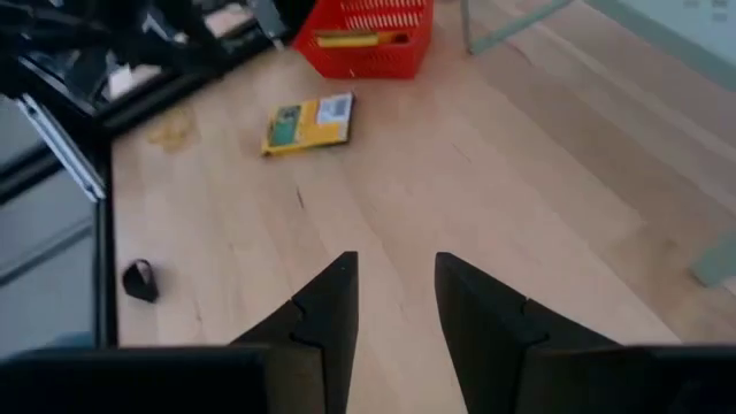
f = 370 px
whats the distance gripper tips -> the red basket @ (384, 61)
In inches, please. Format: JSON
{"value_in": 14.0}
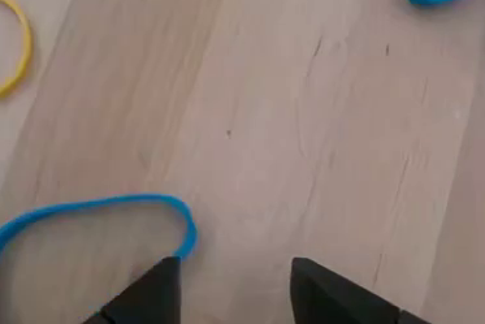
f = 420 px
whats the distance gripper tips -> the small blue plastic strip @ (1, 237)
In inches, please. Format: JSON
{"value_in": 2.8}
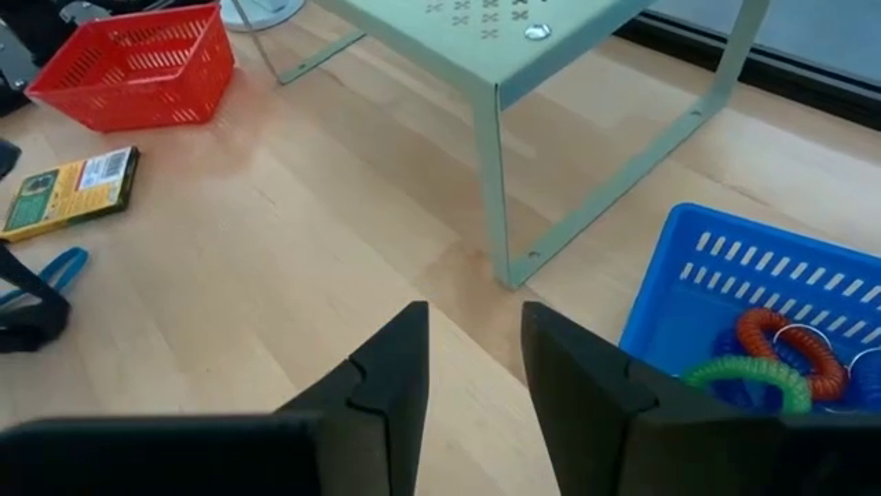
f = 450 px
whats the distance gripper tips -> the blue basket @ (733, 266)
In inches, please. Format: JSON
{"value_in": 7.3}
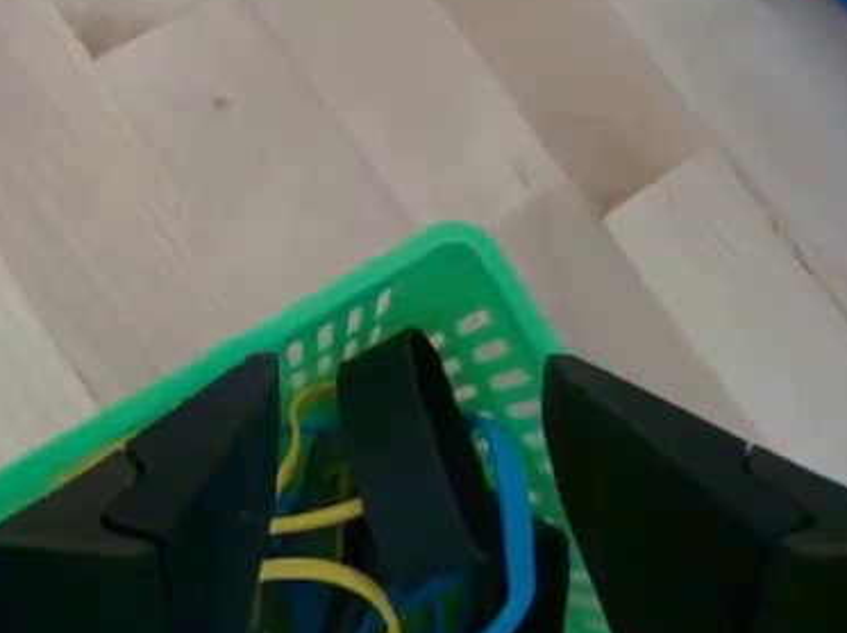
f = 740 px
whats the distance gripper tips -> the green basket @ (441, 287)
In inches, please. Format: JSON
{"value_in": 1.8}
